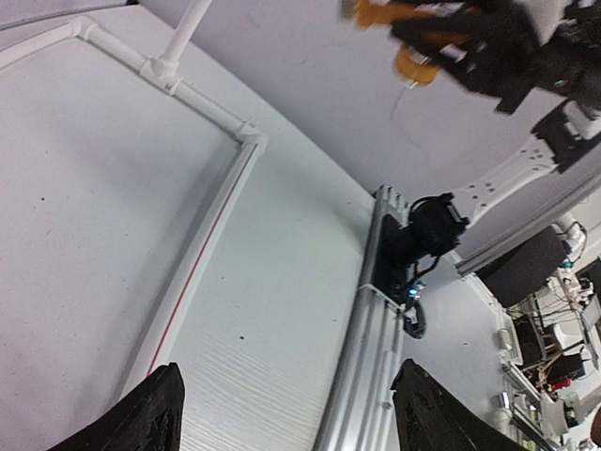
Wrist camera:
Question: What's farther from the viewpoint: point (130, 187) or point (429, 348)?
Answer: point (429, 348)

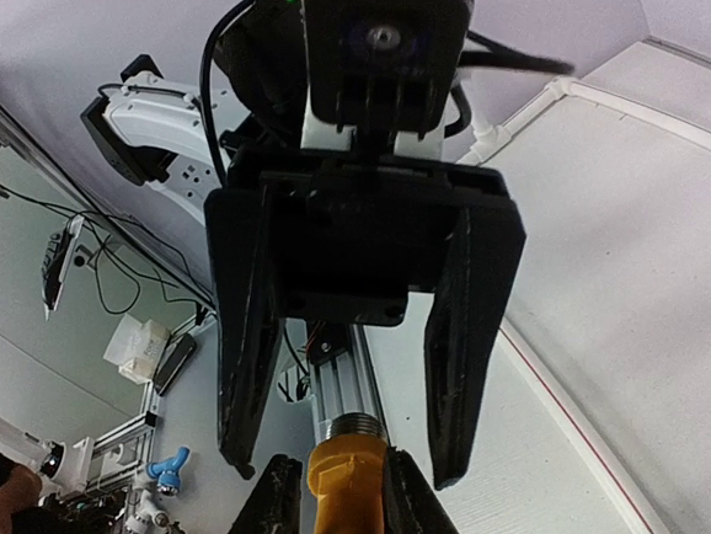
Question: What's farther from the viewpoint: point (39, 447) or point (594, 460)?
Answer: point (39, 447)

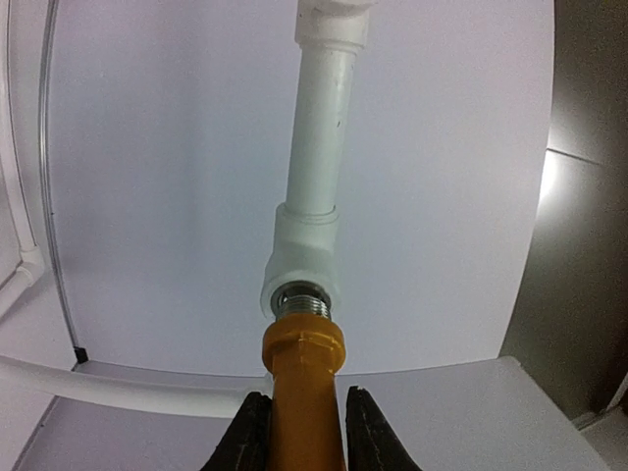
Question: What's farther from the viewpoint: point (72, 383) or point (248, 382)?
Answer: point (248, 382)

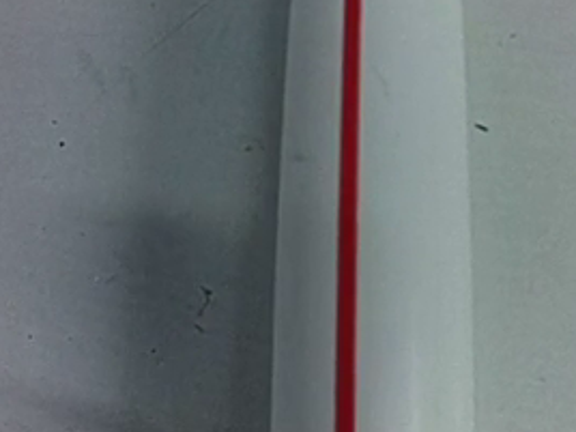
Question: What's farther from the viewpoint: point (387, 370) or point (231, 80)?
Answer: point (231, 80)

